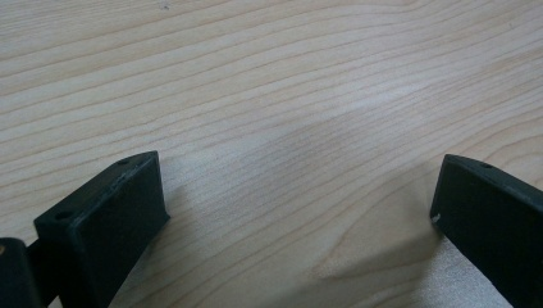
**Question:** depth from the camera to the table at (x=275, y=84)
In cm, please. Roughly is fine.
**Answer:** 12 cm

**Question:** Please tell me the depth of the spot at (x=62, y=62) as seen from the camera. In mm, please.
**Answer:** 122 mm

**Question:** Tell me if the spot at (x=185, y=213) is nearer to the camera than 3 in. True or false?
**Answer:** false

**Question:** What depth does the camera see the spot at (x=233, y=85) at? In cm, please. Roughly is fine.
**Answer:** 12 cm

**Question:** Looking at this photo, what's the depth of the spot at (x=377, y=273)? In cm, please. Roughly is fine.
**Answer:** 9 cm

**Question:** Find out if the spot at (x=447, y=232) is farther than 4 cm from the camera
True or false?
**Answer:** true

